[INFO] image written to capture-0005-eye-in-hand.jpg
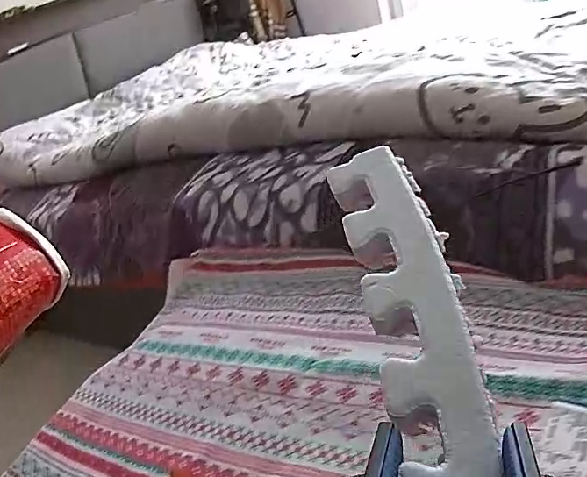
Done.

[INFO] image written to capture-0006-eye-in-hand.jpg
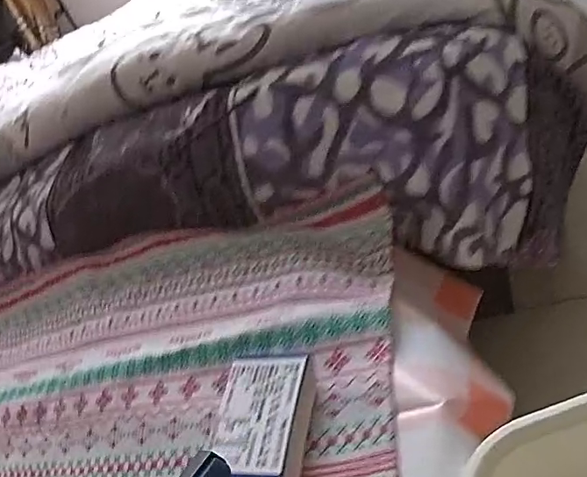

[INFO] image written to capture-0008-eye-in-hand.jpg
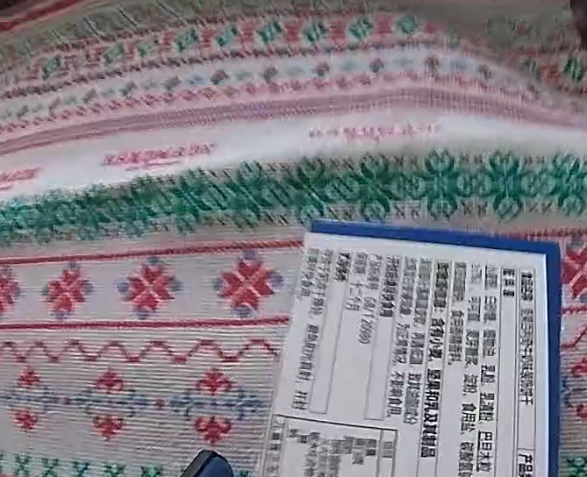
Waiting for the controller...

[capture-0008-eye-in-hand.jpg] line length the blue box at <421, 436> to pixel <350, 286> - 1.4 in
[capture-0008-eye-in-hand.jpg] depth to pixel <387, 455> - 3.6 in
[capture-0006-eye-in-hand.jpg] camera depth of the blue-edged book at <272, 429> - 11.7 in
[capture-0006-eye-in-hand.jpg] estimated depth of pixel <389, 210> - 18.3 in
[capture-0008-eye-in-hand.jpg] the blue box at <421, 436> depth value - 3.6 in
